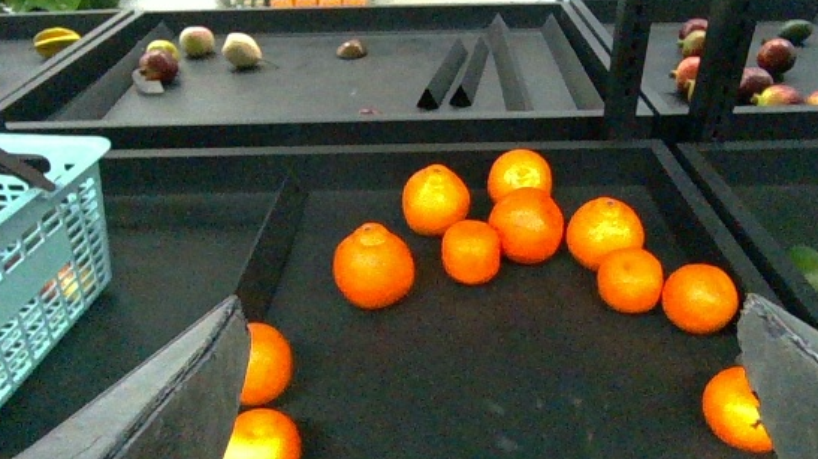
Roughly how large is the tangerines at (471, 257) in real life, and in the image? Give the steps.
Physical size: about 7.9 cm
Edges: (471, 220), (471, 284)
Apparent size = 284 - 220 = 64 px
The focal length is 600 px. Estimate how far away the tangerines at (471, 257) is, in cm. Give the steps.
Depth = focal length * physical size / apparent size = 600 * 7.9 / 64 = 74.1 cm
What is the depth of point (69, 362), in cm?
62.5
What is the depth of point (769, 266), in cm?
66.9
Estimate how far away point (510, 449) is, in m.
0.55
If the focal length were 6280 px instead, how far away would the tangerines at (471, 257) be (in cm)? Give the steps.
Depth = focal length * physical size / apparent size = 6280 * 7.9 / 64 = 775.2 cm
